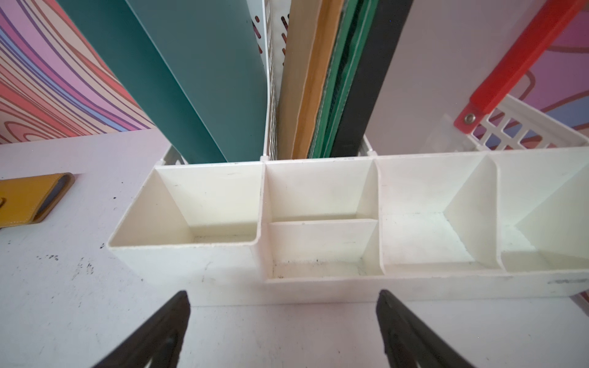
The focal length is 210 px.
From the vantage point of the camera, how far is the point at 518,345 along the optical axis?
145mm

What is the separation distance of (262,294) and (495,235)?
17.2 cm

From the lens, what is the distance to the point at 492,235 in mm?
147

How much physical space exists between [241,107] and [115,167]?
0.227 m

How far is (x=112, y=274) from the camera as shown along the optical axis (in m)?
0.194

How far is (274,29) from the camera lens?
317 millimetres

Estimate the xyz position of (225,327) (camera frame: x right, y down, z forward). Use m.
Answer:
(-0.046, 0.105, 0.161)

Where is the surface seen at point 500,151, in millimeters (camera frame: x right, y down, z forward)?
(158, -22, 150)

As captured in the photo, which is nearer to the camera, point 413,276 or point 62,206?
point 413,276

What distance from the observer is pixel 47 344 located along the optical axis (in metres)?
0.158

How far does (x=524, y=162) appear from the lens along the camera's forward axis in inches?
6.00

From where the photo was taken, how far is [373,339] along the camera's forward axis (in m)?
0.151

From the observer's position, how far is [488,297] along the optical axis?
16.1 cm

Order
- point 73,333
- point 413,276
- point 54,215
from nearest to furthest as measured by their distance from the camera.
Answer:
1. point 413,276
2. point 73,333
3. point 54,215

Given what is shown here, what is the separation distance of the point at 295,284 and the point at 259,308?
0.050 metres

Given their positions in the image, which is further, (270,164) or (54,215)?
(54,215)

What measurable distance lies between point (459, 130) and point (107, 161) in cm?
44.2
